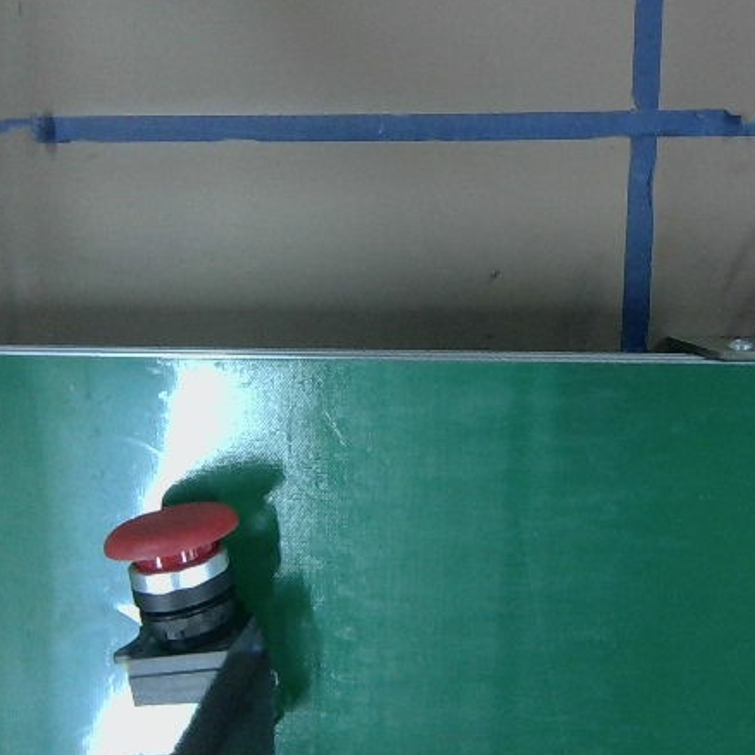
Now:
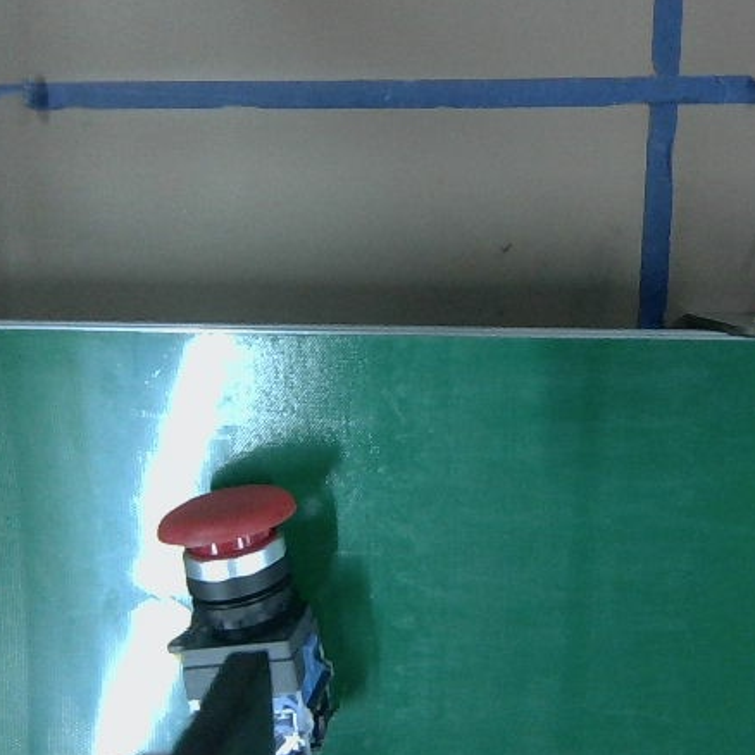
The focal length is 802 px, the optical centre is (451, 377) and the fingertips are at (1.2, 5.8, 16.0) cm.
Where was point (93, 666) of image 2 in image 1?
[48, 676]
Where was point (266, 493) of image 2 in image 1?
[210, 510]
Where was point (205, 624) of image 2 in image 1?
[151, 635]
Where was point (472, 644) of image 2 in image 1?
[410, 653]
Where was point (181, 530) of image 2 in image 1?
[127, 544]
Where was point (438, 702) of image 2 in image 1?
[378, 709]
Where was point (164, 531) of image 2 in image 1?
[111, 546]
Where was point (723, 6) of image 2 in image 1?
[699, 44]
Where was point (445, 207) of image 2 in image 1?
[434, 236]
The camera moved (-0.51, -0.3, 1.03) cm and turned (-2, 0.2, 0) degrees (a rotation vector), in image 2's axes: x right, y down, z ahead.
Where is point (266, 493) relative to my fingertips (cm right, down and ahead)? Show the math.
Same point in image 1: (210, 510)
Lens distortion: too large to triangulate
Depth ≈ 24.1 cm
Right of the camera = (x − centre x) × depth ÷ focal length = (266 − 451) × 24.1 ÷ 802 = -5.6 cm
Down from the camera = (y − centre y) × depth ÷ focal length = (493 − 377) × 24.1 ÷ 802 = 3.5 cm
From the fingertips = (right, down, depth) − fingertips = (-5.6, 3.5, 24.1) − (1.2, 5.8, 16.0) = (-6.8, -2.3, 8.1) cm
Would the fingertips close on that exact spot? no
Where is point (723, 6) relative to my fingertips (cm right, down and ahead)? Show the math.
Same point in image 1: (699, 44)
Lens distortion: small
Without the rotation = (699, 44) rotated by (2, -0.2, 0) degrees = (700, 11)
Parallax in x = 700 − 723 = -23 px
Pixels from centre = 700 − 451 = 249 px
Depth = (focal length × move right − pixels from centre × move ahead) ÷ parallax = (802 × (-0.51) − 249 × 1.03) ÷ (-23) = (-409.02 − 256.47) ÷ (-23) = -665.49 ÷ (-23) = 28.9 cm
Right of the camera = (x − centre x) × depth ÷ focal length = (723 − 451) × 28.9 ÷ 802 = 9.8 cm
Down from the camera = (y − centre y) × depth ÷ focal length = (6 − 377) × 28.9 ÷ 802 = -13.4 cm
From the fingertips = (right, down, depth) − fingertips = (9.8, -13.4, 28.9) − (1.2, 5.8, 16.0) = (8.6, -19.2, 12.9) cm
Would the fingertips close on that exact spot? no
